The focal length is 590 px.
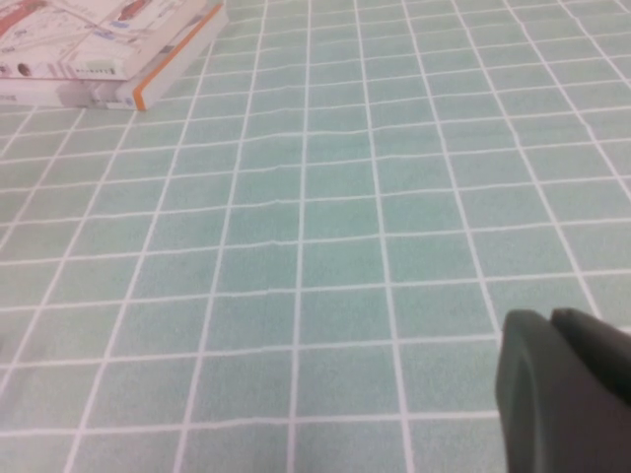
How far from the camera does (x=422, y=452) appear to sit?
24.1 centimetres

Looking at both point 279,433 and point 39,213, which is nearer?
point 279,433

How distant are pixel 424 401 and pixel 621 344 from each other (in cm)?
17.1

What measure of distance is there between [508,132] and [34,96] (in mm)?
396

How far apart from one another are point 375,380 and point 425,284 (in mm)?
66

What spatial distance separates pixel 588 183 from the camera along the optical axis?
35.8 cm

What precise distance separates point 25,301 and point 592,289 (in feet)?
0.990

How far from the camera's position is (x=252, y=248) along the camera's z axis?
35.0cm

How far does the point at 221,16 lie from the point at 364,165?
304mm

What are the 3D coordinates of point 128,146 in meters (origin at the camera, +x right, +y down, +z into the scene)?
(-0.137, -0.074, 0.458)

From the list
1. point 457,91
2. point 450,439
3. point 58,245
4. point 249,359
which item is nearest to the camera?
point 450,439

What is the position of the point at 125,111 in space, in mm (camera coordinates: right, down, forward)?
(-153, -111, 503)

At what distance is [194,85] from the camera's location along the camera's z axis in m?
0.528

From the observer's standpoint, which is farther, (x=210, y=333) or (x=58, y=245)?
(x=58, y=245)

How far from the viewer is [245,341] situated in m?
0.296

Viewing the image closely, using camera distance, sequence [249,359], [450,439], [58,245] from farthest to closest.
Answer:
[58,245] → [249,359] → [450,439]

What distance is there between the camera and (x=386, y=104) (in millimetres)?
460

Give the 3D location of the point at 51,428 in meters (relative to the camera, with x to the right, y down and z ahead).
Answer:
(-0.115, 0.084, 0.271)

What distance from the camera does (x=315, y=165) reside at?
0.409 metres

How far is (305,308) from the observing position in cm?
30.8

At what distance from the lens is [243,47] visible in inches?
22.71

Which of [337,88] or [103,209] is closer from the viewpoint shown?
[103,209]
